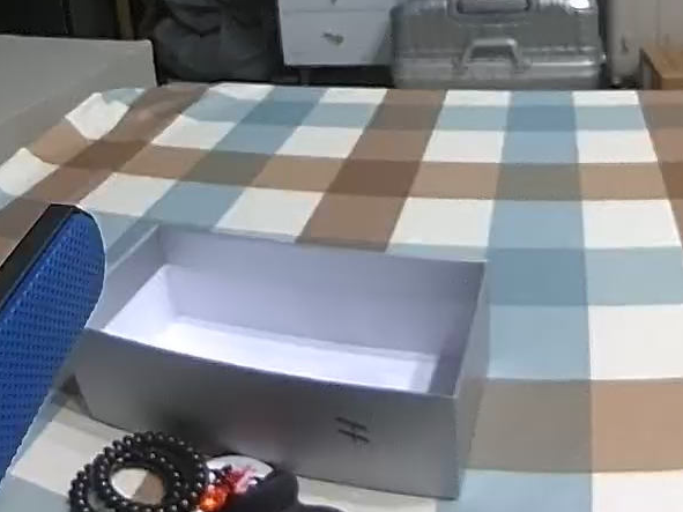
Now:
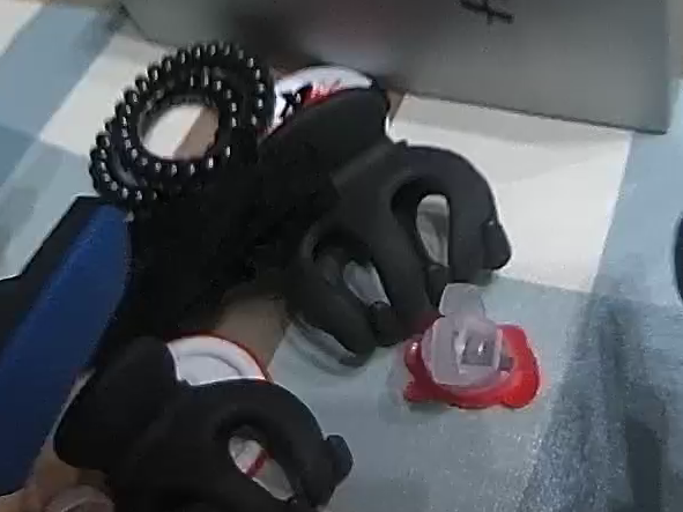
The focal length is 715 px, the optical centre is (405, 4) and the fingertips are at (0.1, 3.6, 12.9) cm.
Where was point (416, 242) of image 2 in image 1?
out of view
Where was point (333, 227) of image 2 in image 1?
out of view
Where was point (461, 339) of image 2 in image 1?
out of view
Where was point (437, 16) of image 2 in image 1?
[318, 435]
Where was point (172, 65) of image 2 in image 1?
[130, 443]
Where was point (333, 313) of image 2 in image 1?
out of view
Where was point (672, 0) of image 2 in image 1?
[460, 433]
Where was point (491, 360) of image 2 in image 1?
out of view
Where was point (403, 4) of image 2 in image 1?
[294, 426]
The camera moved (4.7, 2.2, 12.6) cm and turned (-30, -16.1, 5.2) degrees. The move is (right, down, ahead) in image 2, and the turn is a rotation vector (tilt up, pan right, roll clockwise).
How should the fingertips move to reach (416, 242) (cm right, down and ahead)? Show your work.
Same point in image 1: out of view, so can't triangulate
Depth by eye ≈ 14.8 cm
Right of the camera ≈ 0.2 cm
Down from the camera ≈ 5.1 cm
Offset = (right, down, depth) − fingertips = (0.2, 5.1, 14.8) − (0.1, 3.6, 12.9) = (0.1, 1.5, 1.9) cm
Is that point where the fingertips would close? no
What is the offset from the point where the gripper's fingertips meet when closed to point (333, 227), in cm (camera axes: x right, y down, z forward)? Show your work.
Same point in image 1: out of view, so can't triangulate
Depth by eye ≈ 13.8 cm
Right of the camera ≈ -1.5 cm
Down from the camera ≈ 4.5 cm
Offset = (right, down, depth) − fingertips = (-1.5, 4.5, 13.8) − (0.1, 3.6, 12.9) = (-1.6, 0.9, 0.9) cm
Is that point where the fingertips would close? maybe
